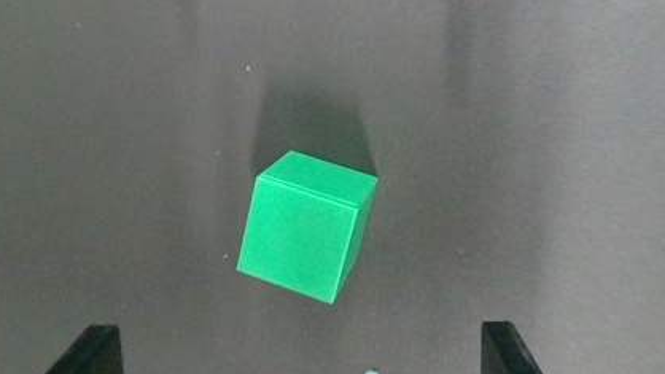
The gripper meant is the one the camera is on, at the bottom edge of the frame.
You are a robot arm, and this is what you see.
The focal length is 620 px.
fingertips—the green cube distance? 49 millimeters.
